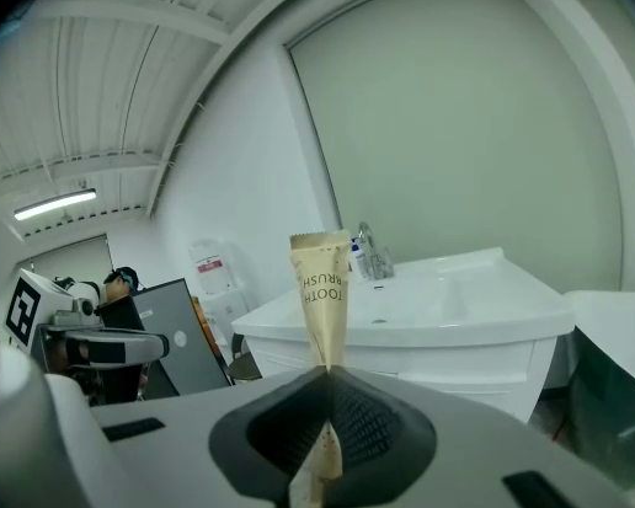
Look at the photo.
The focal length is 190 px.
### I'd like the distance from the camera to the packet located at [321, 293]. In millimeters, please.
121 millimeters

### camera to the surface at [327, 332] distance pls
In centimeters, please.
10.6 centimeters

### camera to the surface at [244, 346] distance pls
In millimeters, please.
1308 millimeters

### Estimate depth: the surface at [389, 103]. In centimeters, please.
77.6 centimeters

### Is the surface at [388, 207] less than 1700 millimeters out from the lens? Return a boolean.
true

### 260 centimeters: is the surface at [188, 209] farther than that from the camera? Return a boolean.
false

